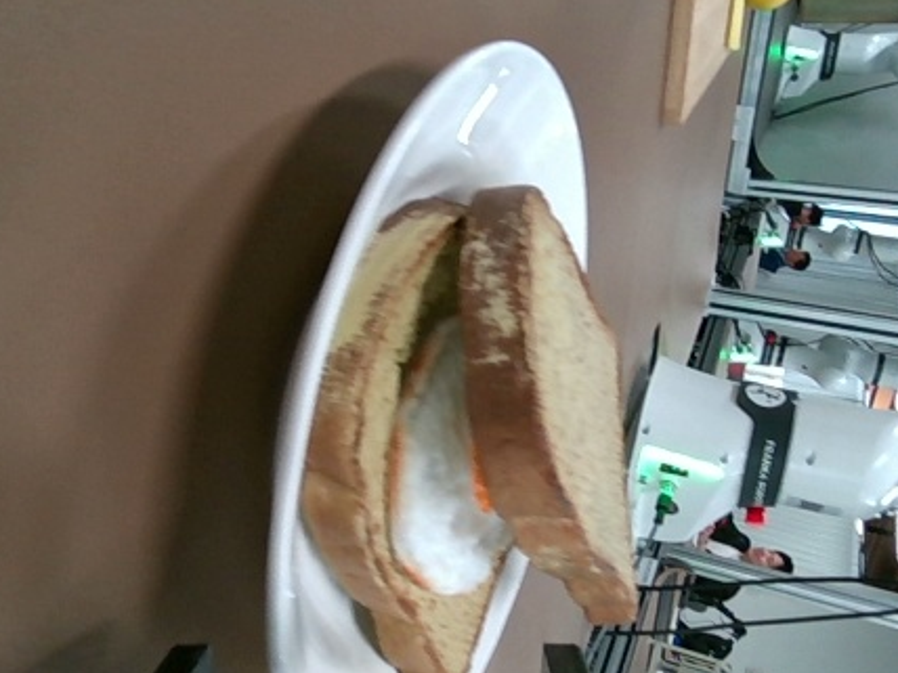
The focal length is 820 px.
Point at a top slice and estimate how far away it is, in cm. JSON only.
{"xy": [544, 388], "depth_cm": 20.6}
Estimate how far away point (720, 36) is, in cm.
79.2
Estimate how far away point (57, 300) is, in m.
0.138
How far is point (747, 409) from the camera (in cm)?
79.3
